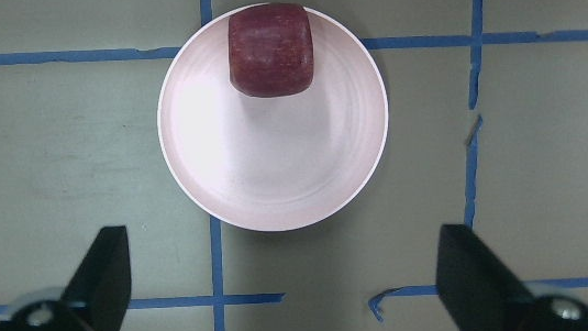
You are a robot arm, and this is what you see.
tool tip to the plate at (266, 163) along axis: 30.0 cm
